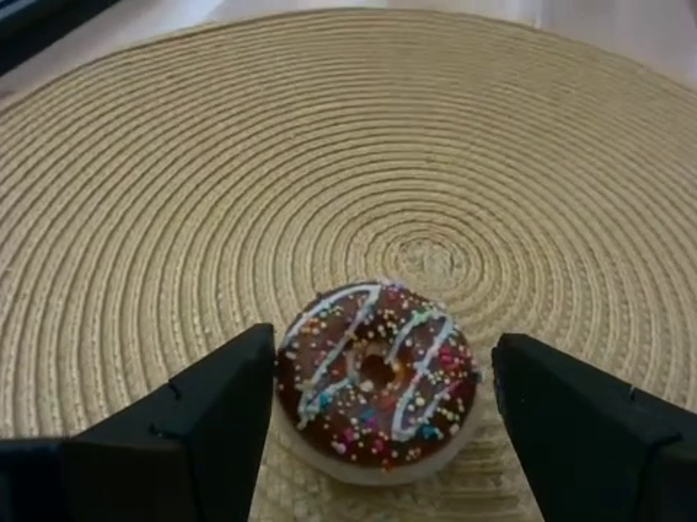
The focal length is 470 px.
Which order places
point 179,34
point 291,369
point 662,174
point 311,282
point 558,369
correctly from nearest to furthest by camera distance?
point 558,369
point 291,369
point 311,282
point 662,174
point 179,34

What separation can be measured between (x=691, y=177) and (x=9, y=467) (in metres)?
0.223

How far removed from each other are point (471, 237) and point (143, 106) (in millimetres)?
146

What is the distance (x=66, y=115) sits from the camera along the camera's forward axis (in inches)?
7.54

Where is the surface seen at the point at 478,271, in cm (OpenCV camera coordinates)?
(4.1, 0.3, 14.8)

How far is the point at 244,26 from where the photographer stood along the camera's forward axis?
0.248 m

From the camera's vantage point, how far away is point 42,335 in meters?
0.127

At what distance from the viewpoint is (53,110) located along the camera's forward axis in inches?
7.60

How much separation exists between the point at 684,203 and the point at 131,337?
0.195m

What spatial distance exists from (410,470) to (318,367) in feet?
0.094

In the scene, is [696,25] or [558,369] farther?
[696,25]

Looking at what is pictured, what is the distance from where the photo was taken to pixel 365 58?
0.764ft

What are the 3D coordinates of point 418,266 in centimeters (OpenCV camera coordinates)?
(2.2, 0.2, 14.9)

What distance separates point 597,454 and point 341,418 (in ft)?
0.157

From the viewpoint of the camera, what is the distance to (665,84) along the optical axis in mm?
227

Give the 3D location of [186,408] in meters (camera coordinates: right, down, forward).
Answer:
(-0.023, 0.021, 0.065)

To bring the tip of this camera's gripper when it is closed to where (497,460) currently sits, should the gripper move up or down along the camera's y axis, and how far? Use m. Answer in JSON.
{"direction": "down", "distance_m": 0.027}

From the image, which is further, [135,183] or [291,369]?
[135,183]

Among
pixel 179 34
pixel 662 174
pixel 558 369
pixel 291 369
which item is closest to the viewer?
pixel 558 369

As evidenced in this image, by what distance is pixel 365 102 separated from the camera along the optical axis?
207mm

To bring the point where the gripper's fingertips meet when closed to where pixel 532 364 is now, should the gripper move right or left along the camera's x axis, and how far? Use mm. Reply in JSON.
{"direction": "right", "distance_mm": 25}

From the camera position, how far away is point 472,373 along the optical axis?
0.350 ft

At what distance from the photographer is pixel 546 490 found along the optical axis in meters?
0.083

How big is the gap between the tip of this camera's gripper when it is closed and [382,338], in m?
0.003

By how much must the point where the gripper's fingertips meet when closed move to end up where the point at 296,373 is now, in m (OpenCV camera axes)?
(-0.021, 0.005, -0.005)

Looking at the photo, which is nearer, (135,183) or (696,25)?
(135,183)

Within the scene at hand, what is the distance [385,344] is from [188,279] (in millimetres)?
66
